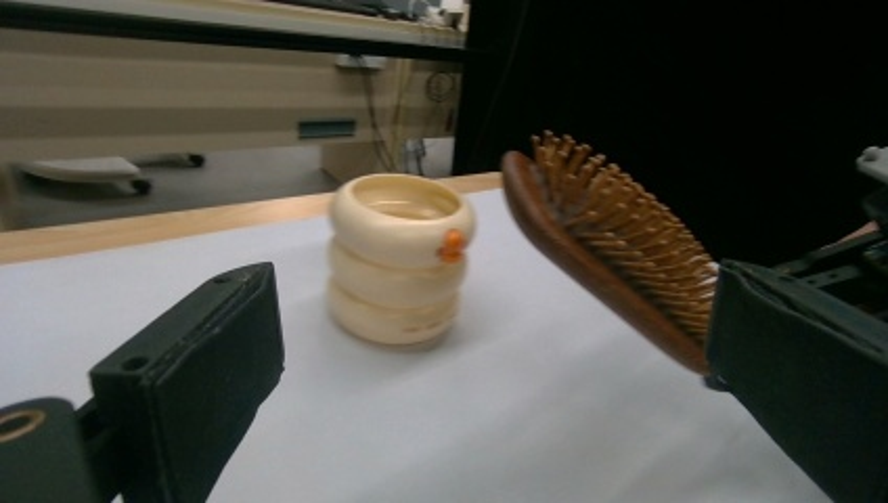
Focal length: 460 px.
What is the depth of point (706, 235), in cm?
127.5
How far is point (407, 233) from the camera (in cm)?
27.9
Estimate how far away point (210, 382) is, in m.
0.068
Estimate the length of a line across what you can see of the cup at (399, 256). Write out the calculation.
True size ~ 12.7 cm
Endpoints: (395, 345), (404, 175)
Size in pixels = sqrt((404 - 395)**2 + (345 - 175)**2) = 170 px
